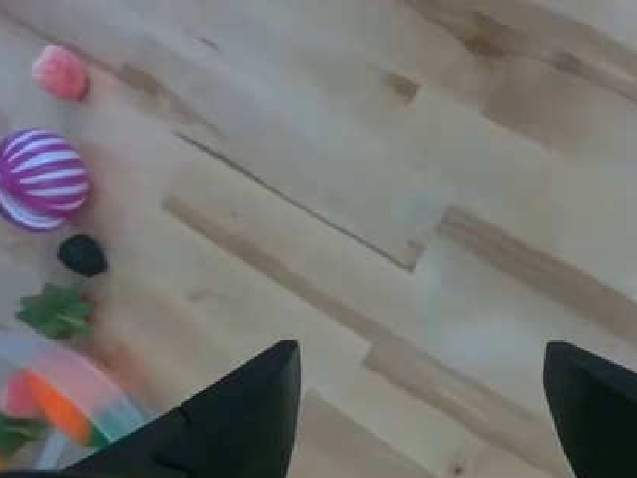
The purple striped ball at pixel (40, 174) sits 27.3 cm from the gripper's fingertips.
